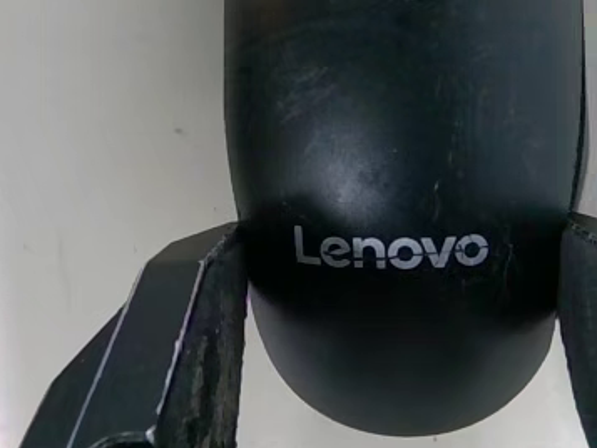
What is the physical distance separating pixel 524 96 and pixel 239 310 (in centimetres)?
4.8

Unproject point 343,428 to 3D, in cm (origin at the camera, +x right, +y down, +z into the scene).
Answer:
(0.9, 3.8, 12.4)

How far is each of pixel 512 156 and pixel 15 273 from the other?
0.100 metres

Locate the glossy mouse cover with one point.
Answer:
(402,52)

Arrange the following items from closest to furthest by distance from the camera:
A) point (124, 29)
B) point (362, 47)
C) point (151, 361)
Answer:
point (151, 361), point (362, 47), point (124, 29)

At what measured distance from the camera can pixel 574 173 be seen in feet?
0.310

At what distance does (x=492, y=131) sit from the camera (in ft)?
0.273

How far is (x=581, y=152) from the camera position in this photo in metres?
0.096

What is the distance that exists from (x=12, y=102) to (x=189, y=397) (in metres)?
0.094

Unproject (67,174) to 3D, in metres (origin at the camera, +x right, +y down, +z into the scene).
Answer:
(-0.046, -0.010, 0.134)

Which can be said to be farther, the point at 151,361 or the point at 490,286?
the point at 490,286

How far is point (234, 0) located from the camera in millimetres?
97

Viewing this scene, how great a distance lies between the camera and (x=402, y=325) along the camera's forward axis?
0.085 m

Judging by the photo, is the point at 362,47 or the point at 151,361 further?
the point at 362,47

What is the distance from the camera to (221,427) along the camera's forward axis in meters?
0.078

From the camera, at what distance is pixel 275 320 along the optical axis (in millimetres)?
96

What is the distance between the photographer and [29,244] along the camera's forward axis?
135 mm

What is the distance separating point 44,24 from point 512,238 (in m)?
0.103
